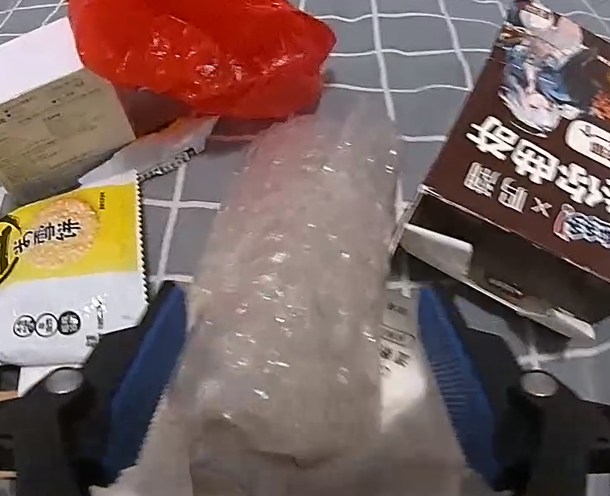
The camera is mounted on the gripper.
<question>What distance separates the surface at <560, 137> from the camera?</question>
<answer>Estimated at 158 mm.</answer>
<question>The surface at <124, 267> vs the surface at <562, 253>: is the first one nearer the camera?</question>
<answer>No</answer>
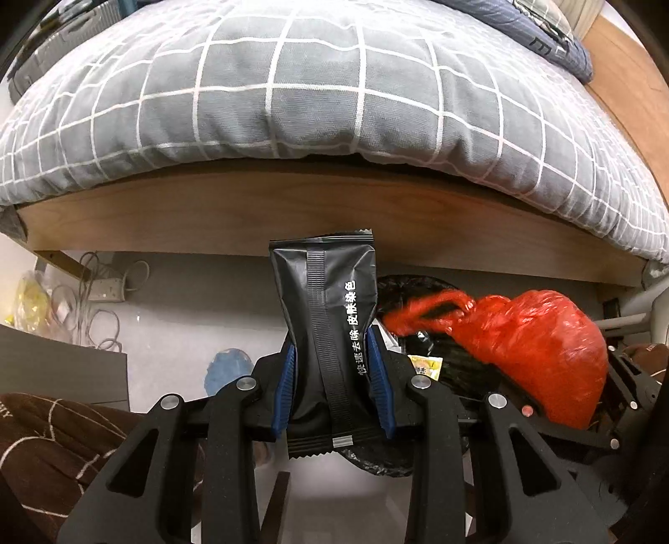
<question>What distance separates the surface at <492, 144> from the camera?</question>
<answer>Estimated at 125 mm.</answer>
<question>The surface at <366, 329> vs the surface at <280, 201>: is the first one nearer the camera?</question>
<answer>Yes</answer>
